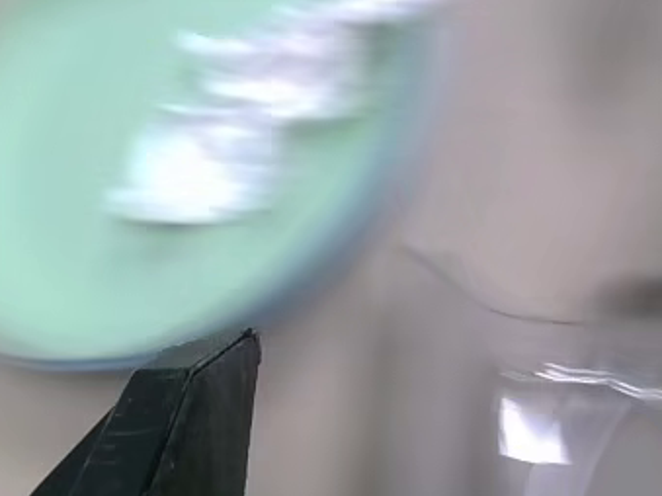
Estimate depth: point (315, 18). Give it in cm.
approx. 25.7 centimeters
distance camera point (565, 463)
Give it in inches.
approx. 7.2 inches
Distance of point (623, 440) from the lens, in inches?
approx. 7.1 inches
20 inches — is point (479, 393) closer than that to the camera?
yes
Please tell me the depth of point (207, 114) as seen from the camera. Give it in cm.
approx. 26.4 centimeters
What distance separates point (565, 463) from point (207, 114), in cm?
approx. 16.0 centimeters
